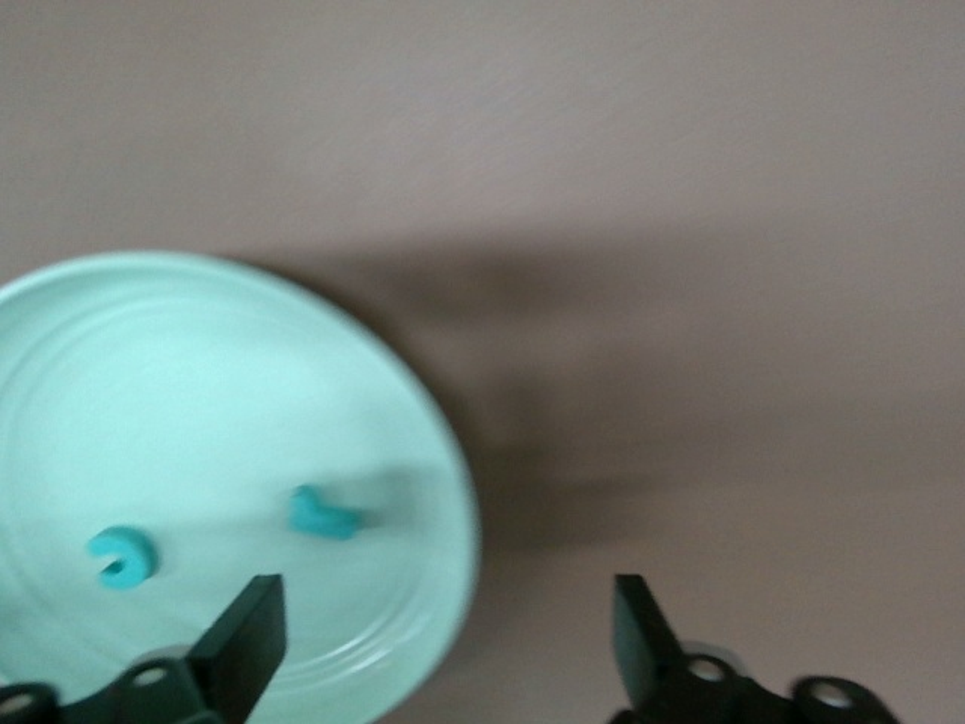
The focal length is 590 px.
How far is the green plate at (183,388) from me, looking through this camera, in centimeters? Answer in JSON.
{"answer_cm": 20.5}
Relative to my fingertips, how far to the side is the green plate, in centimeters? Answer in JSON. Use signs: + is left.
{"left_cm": 9.7}
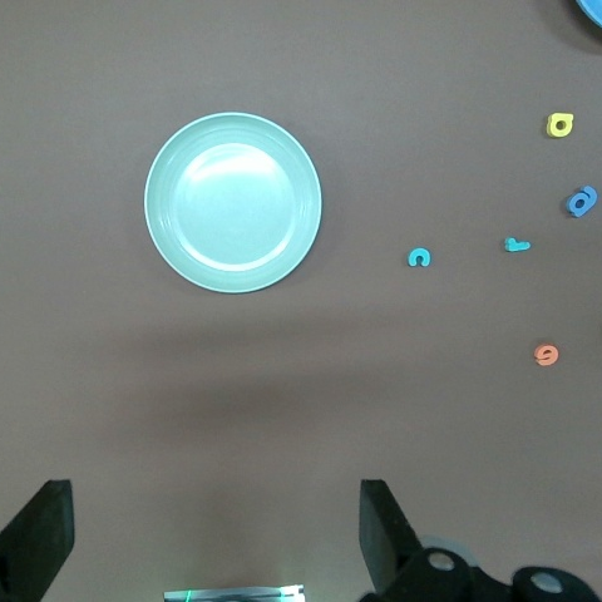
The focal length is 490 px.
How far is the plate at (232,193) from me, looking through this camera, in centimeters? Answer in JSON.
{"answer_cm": 55.7}
